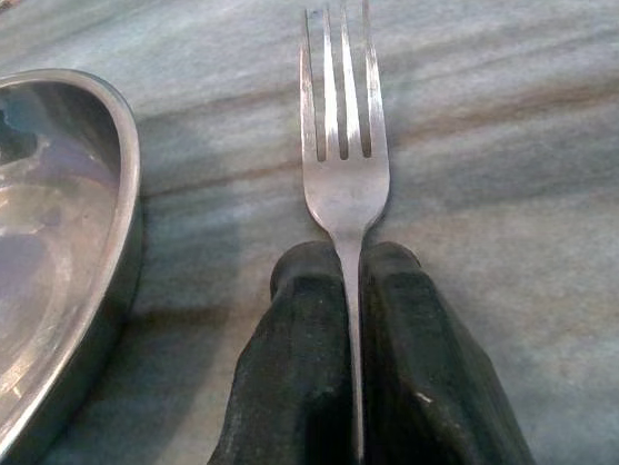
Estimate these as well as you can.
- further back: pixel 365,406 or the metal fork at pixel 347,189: The metal fork at pixel 347,189.
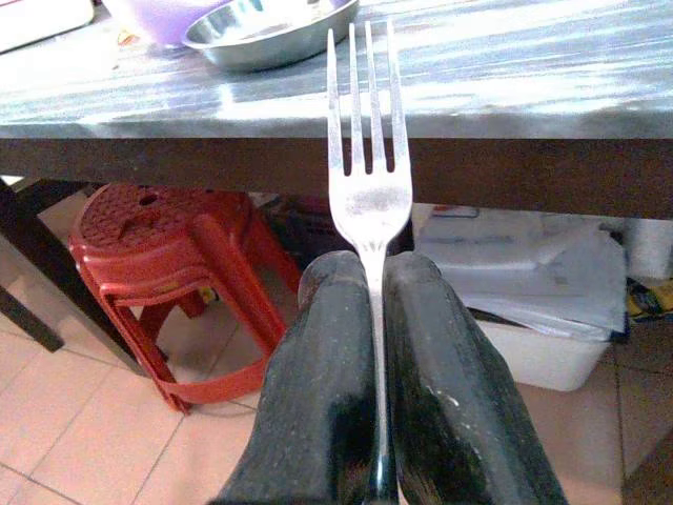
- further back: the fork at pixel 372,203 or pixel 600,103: Pixel 600,103.
